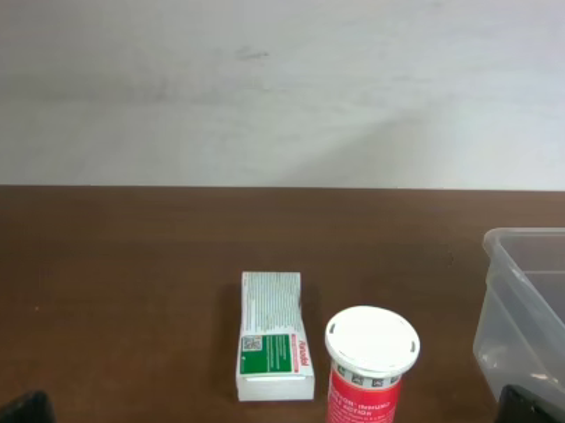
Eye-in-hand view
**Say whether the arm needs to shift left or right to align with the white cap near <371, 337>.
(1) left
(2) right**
2

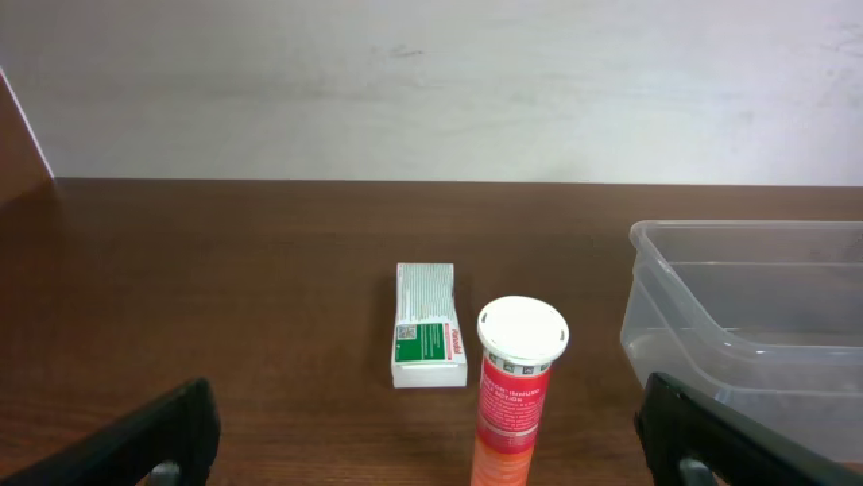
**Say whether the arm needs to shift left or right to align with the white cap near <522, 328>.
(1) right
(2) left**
1

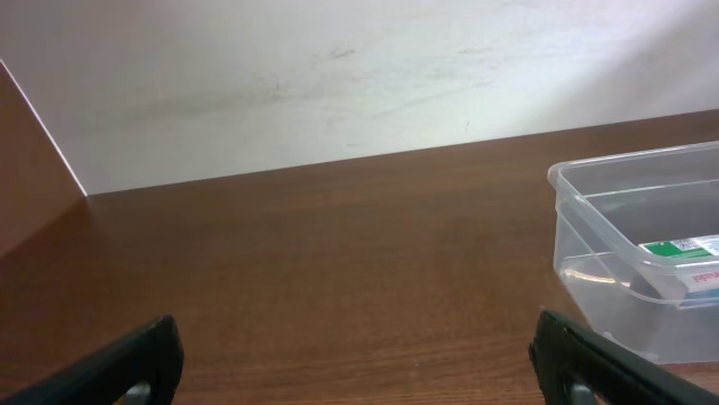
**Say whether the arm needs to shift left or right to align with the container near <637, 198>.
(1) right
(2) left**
1

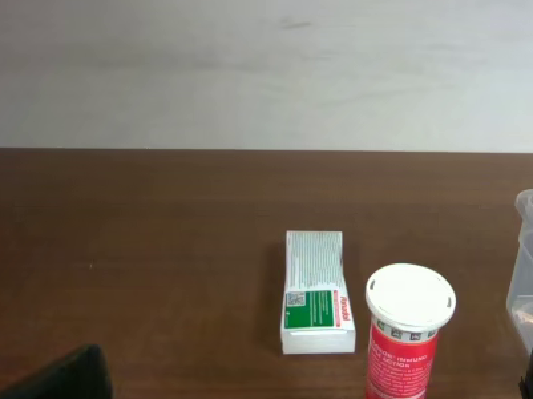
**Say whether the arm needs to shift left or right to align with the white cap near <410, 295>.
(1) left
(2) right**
2

